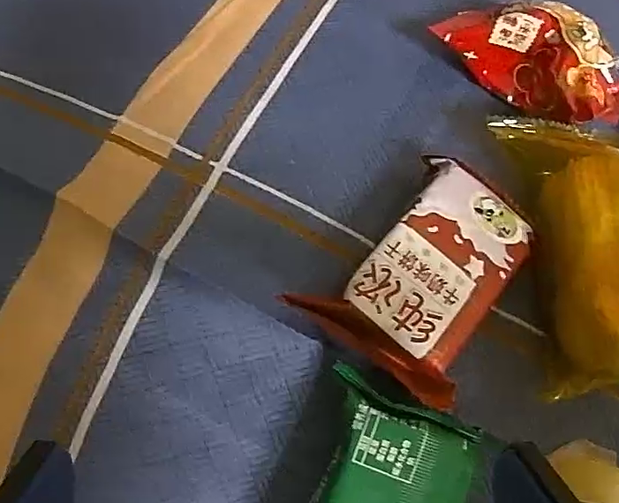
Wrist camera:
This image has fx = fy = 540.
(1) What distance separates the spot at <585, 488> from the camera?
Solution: About 0.140 m
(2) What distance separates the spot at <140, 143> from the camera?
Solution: About 0.193 m
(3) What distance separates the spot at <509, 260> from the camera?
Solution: About 0.166 m
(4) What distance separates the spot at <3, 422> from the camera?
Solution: About 0.152 m
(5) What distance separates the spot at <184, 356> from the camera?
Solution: About 0.167 m
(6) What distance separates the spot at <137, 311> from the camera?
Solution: About 0.171 m
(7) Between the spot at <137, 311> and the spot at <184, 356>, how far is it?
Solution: About 0.022 m
